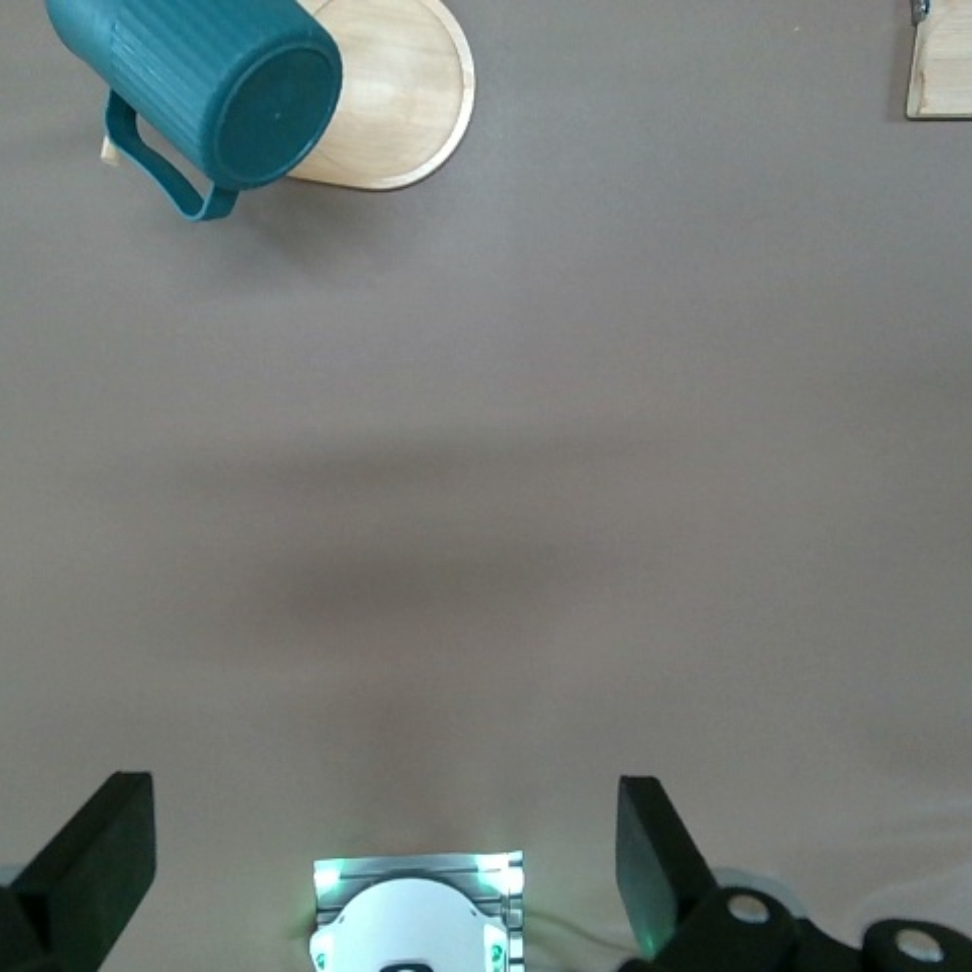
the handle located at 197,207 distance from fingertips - 30 cm
